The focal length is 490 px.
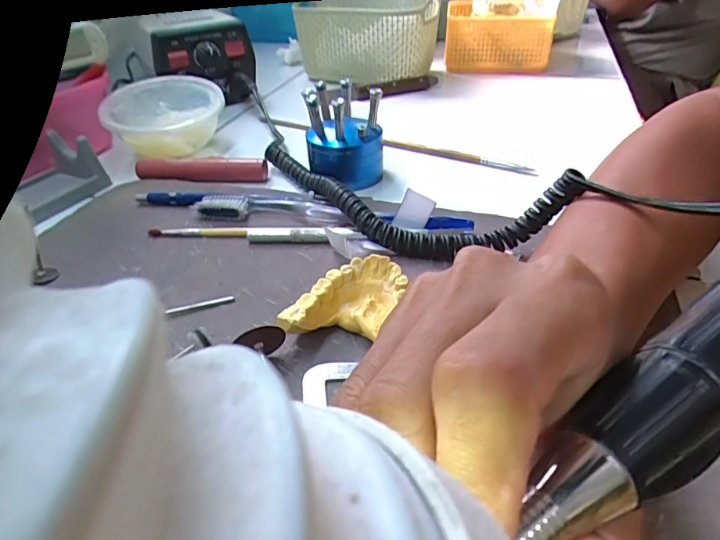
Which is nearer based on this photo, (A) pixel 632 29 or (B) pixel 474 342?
(B) pixel 474 342

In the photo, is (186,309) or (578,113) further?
(578,113)

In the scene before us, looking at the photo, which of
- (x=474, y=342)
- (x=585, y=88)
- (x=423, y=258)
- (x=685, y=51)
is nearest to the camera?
(x=474, y=342)

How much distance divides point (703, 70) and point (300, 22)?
3.303 ft

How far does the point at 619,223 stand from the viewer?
0.228 metres

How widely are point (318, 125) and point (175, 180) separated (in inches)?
4.98

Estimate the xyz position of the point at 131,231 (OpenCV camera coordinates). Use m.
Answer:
(-0.155, -0.026, 0.334)

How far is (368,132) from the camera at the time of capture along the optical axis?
36.2cm

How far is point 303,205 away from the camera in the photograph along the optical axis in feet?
1.122

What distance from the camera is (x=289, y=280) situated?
0.933 ft

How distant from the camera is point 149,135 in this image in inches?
15.77

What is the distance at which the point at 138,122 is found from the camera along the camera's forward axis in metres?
0.406

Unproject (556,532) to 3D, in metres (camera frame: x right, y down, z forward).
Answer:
(0.040, 0.054, 0.101)

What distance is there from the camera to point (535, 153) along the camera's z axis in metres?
0.705

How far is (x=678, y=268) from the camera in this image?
24.2 cm

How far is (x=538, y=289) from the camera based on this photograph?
0.112 m

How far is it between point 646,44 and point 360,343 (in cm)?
117.1

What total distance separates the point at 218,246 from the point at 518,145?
1.723ft

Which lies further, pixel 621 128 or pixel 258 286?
pixel 621 128

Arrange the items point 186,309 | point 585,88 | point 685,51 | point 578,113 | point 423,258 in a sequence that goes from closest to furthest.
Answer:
point 186,309 < point 423,258 < point 585,88 < point 578,113 < point 685,51

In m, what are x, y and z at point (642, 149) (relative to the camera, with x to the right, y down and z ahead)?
(0.153, -0.065, 0.267)

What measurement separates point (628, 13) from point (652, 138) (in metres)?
0.990

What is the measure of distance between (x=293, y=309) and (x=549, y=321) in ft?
0.487
